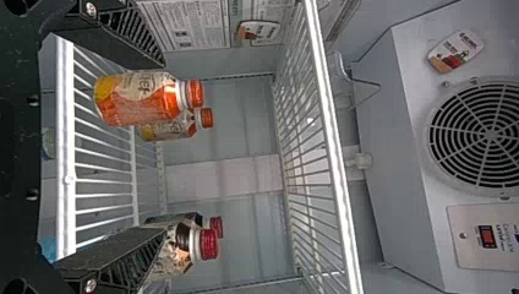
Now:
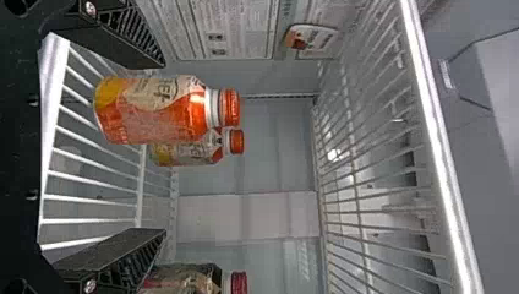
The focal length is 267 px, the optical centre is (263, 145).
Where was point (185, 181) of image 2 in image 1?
[169, 152]
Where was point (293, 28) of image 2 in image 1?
[242, 24]
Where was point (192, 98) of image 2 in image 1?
[166, 89]
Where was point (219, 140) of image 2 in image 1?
[192, 117]
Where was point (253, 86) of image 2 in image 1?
[219, 69]
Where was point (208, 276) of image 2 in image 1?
[192, 220]
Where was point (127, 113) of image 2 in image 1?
[119, 103]
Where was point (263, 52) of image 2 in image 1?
[222, 42]
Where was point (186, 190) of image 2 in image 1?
[170, 160]
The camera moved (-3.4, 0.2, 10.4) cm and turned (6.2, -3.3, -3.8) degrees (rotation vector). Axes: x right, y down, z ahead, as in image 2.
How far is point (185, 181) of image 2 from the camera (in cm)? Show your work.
Same point in image 1: (169, 152)
Lens distortion: small
Without the rotation = (169, 152) rotated by (-6.2, 3.3, 3.8) degrees = (184, 175)
Shift in y = 175 − 181 = -6 px, too small to triangulate
Depth by eye ≈ 51.9 cm
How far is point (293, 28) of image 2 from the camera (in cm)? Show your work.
Same point in image 1: (242, 24)
Lens distortion: small
Without the rotation = (242, 24) rotated by (-6.2, 3.3, 3.8) degrees = (265, 57)
Shift in y = 57 − 28 = 29 px
Pixels from centre = 57 − 145 = -88 px
Depth = (focal length × move down − pixels from centre × move ahead) ÷ shift = (267 × 0.2 − (-88) × 10.4) ÷ 29 = (53.4 − (-915.2)) ÷ 29 = 968.6 ÷ 29 = 33.4 cm
